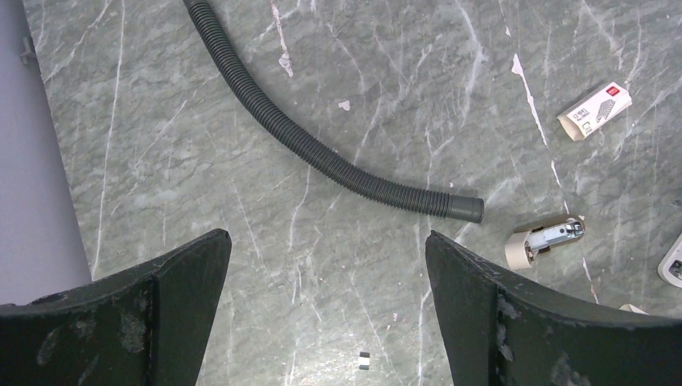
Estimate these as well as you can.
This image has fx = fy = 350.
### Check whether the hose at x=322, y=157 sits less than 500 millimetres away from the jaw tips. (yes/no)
yes

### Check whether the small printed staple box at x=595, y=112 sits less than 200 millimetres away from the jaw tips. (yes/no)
no

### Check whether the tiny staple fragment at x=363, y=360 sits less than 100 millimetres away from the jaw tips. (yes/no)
no

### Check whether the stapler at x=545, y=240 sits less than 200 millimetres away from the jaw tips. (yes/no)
no

